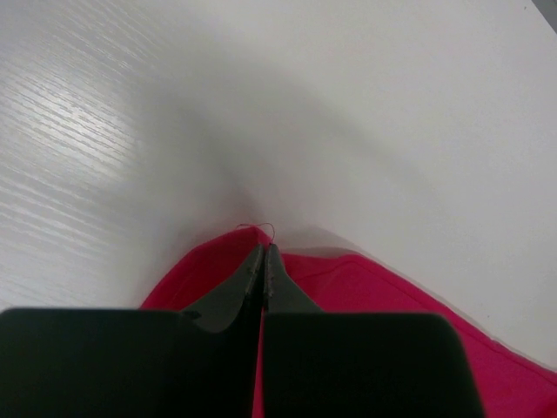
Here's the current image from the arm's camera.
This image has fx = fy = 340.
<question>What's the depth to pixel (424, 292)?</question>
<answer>approximately 22.6 centimetres</answer>
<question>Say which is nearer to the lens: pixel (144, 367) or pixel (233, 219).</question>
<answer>pixel (144, 367)</answer>
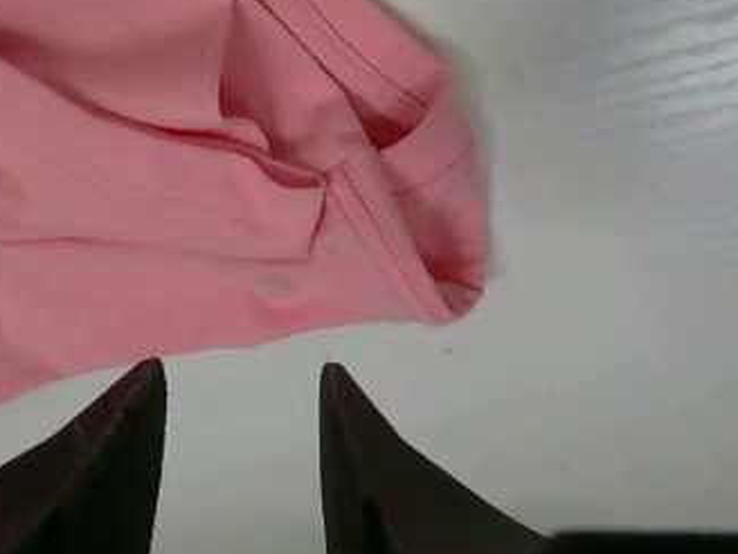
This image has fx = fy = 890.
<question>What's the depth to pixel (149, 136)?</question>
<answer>approximately 22.1 centimetres</answer>
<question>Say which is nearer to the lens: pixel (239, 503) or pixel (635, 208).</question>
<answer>pixel (635, 208)</answer>
